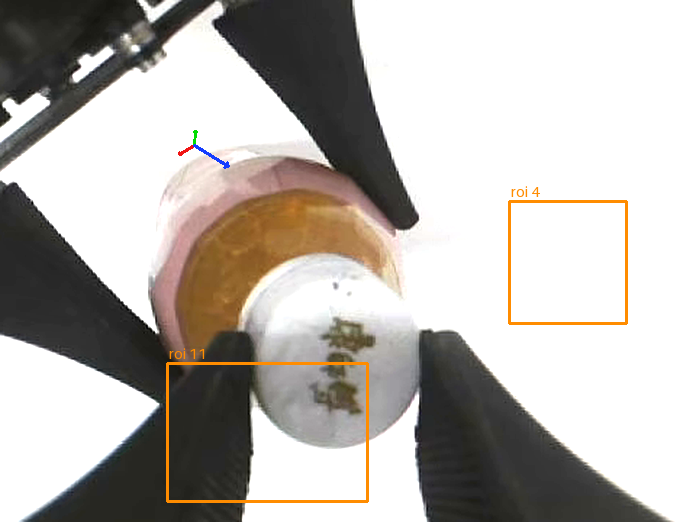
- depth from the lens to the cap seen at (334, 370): 4.6 inches
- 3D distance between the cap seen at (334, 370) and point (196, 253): 2.2 inches
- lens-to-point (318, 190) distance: 6.5 inches
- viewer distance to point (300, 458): 14.0 inches
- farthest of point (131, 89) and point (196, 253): Point (131, 89)
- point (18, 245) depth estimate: 5.6 inches
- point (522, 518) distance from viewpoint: 2.7 inches
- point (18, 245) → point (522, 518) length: 4.4 inches
